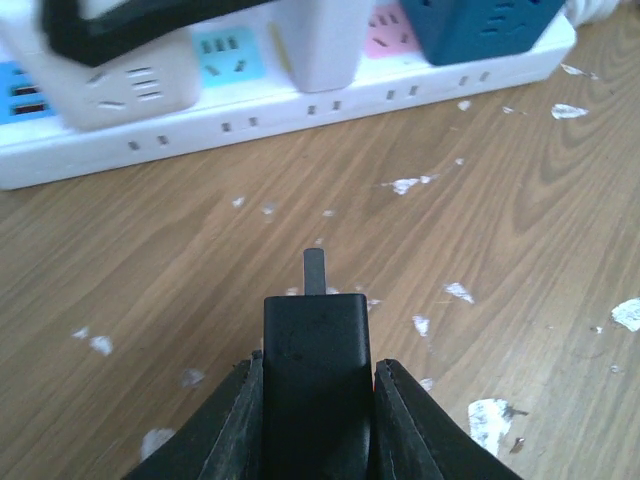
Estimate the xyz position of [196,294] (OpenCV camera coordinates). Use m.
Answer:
(-0.053, 0.022, 0.171)

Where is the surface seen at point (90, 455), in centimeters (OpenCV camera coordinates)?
(-8.6, 7.9, 14.6)

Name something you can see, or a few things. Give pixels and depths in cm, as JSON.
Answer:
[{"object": "socket", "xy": [330, 105], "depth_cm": 19.3}, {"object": "black plug", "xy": [316, 325], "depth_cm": 9.3}]

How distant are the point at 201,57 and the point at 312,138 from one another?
0.065m

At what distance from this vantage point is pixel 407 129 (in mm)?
213

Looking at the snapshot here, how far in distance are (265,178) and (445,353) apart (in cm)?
11.7

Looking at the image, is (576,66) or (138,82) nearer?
(138,82)

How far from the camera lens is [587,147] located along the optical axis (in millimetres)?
219

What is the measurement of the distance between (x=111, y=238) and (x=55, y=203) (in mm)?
33

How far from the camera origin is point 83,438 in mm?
147

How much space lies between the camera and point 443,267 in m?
0.185

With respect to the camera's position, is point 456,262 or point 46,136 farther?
point 456,262

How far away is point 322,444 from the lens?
0.275 feet

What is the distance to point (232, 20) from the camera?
189 millimetres

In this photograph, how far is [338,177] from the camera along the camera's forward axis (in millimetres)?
198

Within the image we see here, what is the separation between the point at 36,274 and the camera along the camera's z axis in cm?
16.8

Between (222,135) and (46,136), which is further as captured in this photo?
(222,135)

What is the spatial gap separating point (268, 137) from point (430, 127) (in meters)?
0.088
